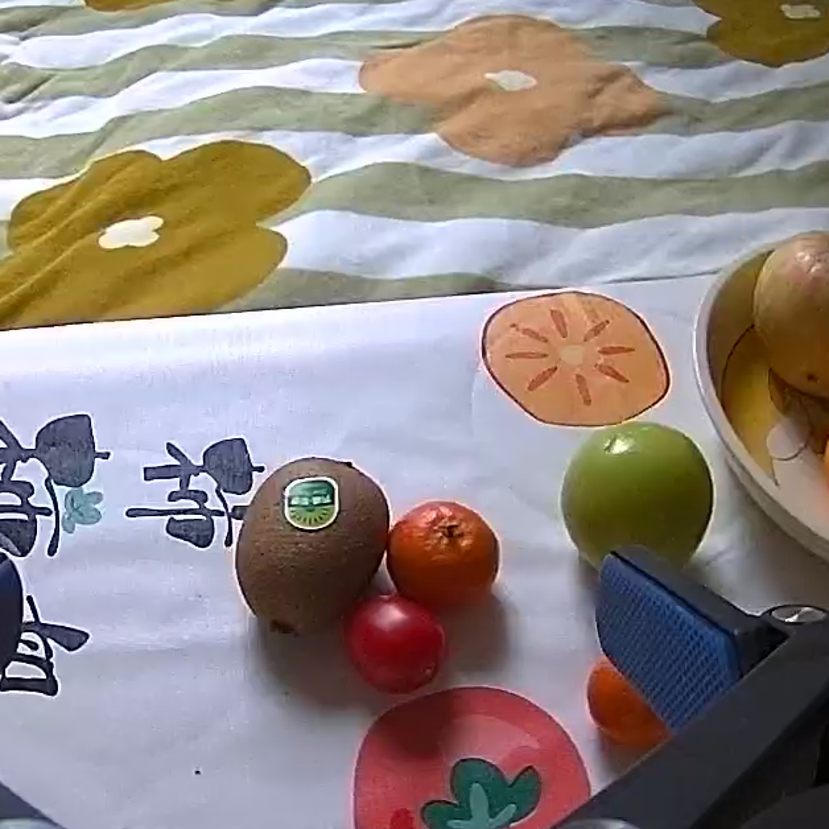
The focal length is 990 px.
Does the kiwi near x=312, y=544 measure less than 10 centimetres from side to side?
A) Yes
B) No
A)

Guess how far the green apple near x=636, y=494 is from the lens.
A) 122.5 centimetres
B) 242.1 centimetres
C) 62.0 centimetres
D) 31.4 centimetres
D)

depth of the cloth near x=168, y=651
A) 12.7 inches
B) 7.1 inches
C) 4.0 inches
A)

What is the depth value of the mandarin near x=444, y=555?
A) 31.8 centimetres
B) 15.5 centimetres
A)

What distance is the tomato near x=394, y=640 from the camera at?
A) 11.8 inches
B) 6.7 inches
A)

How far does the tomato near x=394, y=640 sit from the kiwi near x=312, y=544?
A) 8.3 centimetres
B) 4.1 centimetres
B)

